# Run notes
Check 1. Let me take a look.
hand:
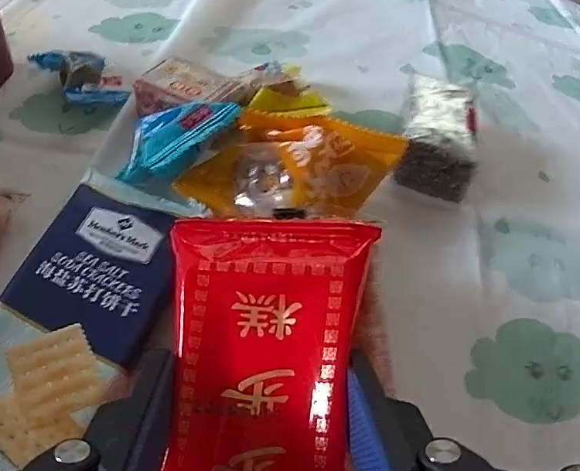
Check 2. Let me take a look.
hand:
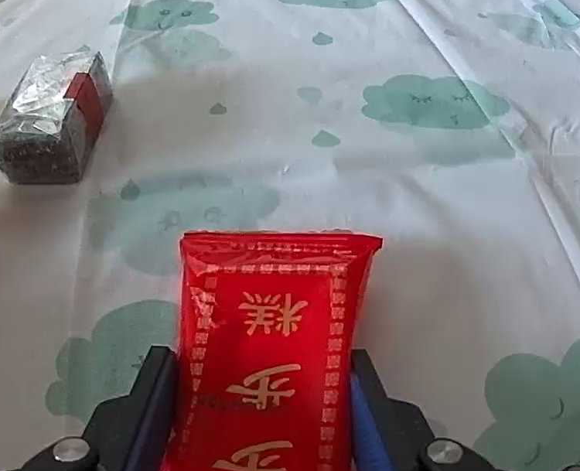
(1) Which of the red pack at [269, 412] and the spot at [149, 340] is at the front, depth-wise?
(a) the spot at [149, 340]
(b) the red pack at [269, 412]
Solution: b
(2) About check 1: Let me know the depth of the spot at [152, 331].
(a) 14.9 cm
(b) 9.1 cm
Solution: a
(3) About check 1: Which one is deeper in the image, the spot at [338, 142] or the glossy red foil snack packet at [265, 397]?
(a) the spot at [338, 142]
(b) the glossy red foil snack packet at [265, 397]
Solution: a
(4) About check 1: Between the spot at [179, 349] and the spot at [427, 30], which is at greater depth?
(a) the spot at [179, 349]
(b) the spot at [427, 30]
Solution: b
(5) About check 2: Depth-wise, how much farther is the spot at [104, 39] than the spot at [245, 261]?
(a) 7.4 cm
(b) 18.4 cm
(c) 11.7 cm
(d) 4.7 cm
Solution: c
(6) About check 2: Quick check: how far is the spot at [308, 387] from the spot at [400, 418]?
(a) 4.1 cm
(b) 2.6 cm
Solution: b
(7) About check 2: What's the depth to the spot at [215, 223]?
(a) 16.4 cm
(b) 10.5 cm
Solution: a
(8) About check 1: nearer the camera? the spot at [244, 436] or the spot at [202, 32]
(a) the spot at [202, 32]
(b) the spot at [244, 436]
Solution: b
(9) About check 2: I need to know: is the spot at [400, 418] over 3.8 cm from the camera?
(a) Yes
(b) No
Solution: a
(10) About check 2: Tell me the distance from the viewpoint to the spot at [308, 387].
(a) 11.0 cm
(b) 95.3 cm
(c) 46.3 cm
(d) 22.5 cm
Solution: a
